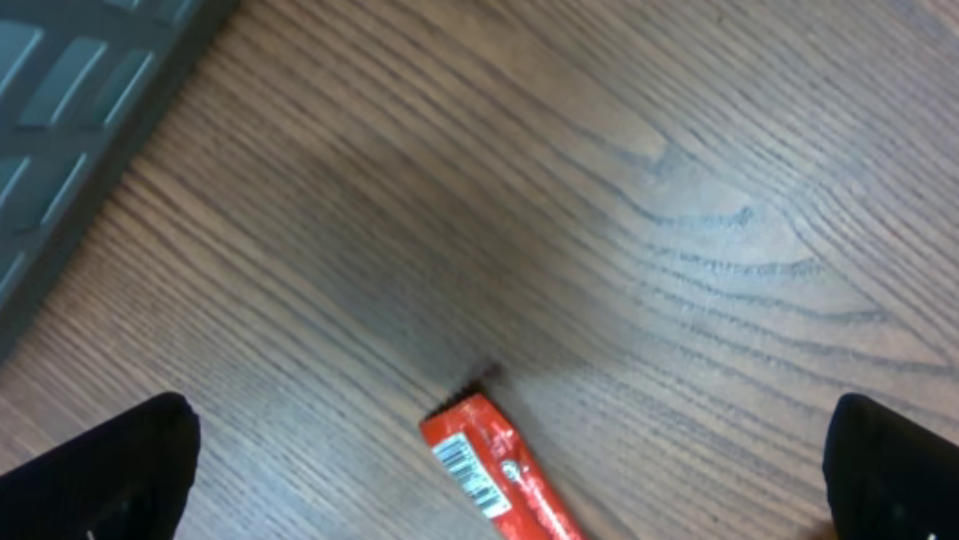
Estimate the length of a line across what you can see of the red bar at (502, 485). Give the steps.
True size ≈ 2.6 cm
Endpoints: (478, 506), (532, 460)
Size in the image = √((532 − 478)² + (506 − 460)²) = 71 px
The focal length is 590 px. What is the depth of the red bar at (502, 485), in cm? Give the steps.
Depth = focal length × true size ÷ size in the image = 590 × 2.6 ÷ 71 = 21.6 cm
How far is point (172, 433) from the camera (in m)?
0.088
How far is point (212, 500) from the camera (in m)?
0.234
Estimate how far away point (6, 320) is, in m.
0.210
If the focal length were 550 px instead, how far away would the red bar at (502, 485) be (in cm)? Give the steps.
Depth = focal length × true size ÷ size in the image = 550 × 2.6 ÷ 71 = 20.1 cm
